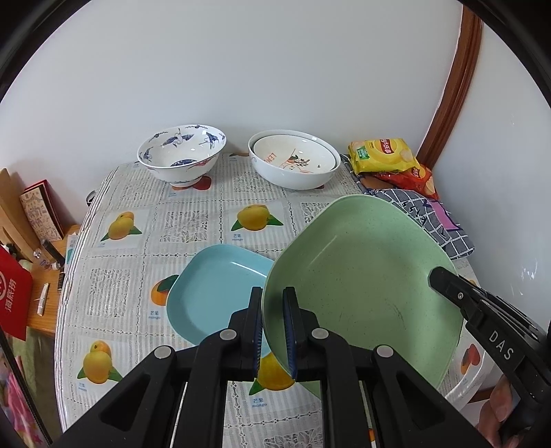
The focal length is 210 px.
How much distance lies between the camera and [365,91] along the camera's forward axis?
41.5cm

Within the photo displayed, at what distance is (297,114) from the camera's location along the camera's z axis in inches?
17.97

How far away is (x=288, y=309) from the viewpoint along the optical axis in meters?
0.095

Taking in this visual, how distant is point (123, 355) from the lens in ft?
0.637

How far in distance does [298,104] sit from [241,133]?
157 mm

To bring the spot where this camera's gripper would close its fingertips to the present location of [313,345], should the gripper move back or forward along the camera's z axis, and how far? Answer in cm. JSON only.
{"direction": "back", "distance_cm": 5.8}

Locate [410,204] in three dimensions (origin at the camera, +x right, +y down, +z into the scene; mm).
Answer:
(313, -80, 400)

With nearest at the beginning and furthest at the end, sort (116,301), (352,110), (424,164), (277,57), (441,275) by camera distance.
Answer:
1. (441,275)
2. (116,301)
3. (277,57)
4. (352,110)
5. (424,164)

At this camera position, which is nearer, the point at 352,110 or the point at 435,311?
the point at 435,311

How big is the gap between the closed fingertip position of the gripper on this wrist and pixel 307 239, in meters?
0.042

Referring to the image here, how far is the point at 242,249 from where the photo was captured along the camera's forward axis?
28.2 cm

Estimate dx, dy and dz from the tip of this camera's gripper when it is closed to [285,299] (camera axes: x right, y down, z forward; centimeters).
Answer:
(0.7, -0.5, -2.6)

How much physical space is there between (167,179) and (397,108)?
0.636 meters

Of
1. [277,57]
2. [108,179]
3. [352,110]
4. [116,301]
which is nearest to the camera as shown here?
[116,301]

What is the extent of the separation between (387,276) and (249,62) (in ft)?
1.543

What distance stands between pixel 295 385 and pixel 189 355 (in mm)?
203

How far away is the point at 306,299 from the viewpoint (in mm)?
134

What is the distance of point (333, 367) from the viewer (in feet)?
0.191

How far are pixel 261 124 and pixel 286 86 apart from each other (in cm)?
11.4

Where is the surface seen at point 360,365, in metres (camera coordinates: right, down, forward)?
(0.032, 0.046, 0.063)

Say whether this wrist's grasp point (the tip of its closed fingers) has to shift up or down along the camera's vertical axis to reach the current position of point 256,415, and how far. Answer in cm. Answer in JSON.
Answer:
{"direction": "down", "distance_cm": 16.8}

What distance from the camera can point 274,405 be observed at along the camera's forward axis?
0.193 m

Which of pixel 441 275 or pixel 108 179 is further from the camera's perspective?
pixel 108 179

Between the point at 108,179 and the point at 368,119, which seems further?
the point at 368,119

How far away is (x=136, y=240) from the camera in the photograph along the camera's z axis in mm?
302

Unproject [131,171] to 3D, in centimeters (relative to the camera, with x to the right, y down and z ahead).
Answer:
(-34.0, -16.4, 41.0)

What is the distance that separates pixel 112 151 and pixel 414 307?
657mm
